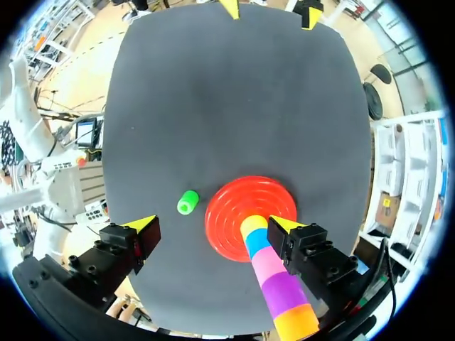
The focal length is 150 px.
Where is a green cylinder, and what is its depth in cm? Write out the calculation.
Position in the image: (187, 204)
Endpoints: (180, 197), (195, 207)
Apparent span = sqrt((195 - 180)**2 + (207 - 197)**2) = 18 px
Real span ~ 2.5 cm
Distance from the camera = focal length * real span / apparent span = 150 * 2.5 / 18 = 20.8 cm
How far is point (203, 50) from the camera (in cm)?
24.0
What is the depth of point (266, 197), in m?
0.23
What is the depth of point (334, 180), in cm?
24.5
